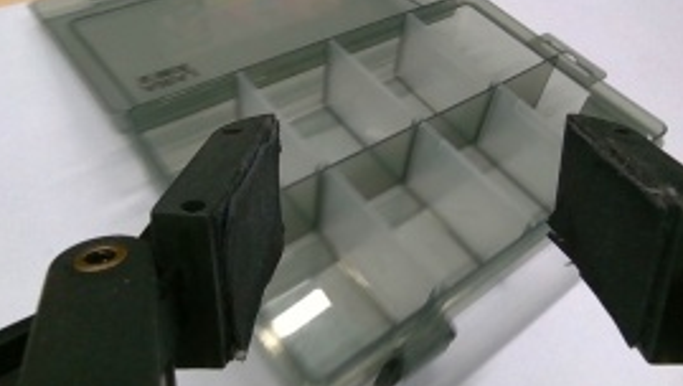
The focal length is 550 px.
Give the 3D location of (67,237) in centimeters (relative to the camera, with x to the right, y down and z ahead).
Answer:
(-10.7, 1.7, 22.6)

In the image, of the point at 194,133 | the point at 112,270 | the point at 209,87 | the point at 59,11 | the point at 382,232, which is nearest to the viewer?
the point at 112,270

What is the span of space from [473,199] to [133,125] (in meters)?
0.133

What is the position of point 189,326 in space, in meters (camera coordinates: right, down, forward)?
(-0.020, 0.018, 0.078)

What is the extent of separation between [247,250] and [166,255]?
0.013 meters

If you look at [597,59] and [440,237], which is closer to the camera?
[440,237]

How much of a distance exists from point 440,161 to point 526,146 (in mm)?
50

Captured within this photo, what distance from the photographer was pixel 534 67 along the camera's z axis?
25.7 centimetres

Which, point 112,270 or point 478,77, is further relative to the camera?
point 478,77

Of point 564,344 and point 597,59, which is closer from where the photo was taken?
point 564,344

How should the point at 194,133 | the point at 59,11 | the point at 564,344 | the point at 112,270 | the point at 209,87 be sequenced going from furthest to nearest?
the point at 59,11, the point at 194,133, the point at 209,87, the point at 564,344, the point at 112,270

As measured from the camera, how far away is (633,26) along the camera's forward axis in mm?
369

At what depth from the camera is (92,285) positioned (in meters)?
0.068

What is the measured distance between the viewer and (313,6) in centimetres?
33.0

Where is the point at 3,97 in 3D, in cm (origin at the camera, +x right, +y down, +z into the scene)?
(-16.1, -4.6, 27.4)

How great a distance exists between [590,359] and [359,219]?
0.106 m

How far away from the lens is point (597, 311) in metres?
0.223

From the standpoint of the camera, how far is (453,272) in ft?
0.746

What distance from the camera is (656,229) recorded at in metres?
0.074

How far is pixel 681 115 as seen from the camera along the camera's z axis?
310 millimetres

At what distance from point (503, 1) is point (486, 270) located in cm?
25.6

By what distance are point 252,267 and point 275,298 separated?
13.2 cm

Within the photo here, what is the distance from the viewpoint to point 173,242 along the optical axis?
0.074m
